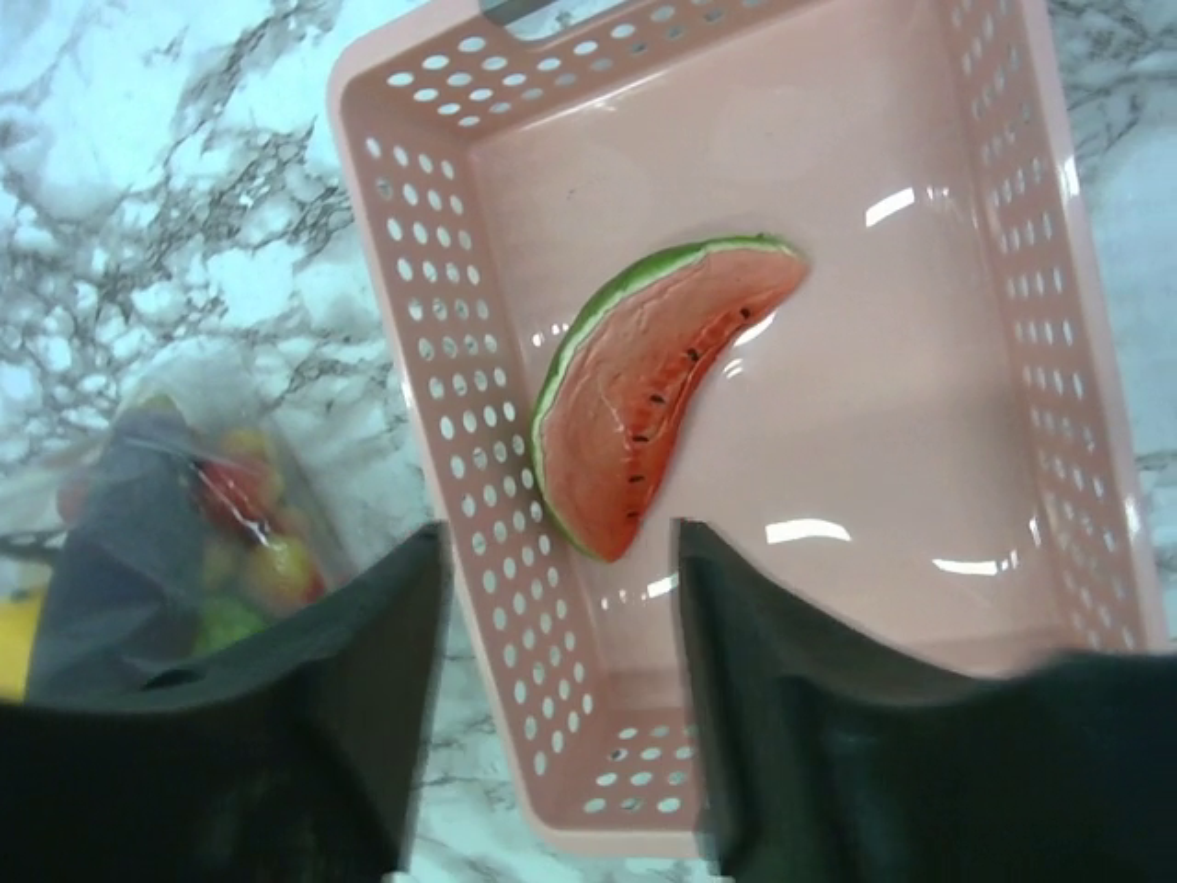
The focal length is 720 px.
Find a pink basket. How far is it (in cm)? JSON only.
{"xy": [909, 446], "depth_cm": 27.7}
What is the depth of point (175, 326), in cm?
39.4
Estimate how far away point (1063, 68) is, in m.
0.243
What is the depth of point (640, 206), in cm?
29.5
